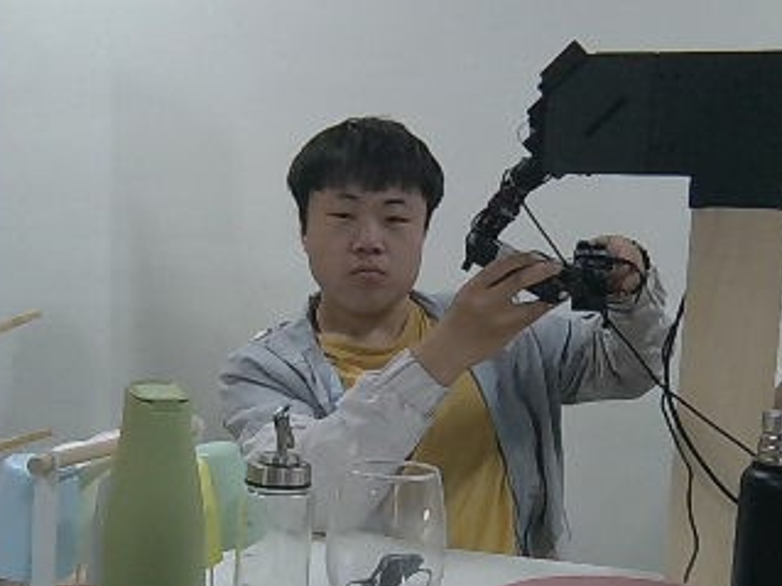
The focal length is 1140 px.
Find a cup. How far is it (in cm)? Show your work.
Position in the image: (386, 550)
Opposite edges: (327, 536), (444, 536)
Span in pixels = 444 − 327 = 117 px
Physical span ≈ 7.2 cm
Depth = focal length × physical span ÷ span in pixels = 1140 × 7.2 ÷ 117 = 70.2 cm
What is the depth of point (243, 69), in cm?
259.0
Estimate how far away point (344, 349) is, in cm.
149.0
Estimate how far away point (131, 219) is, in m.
2.69
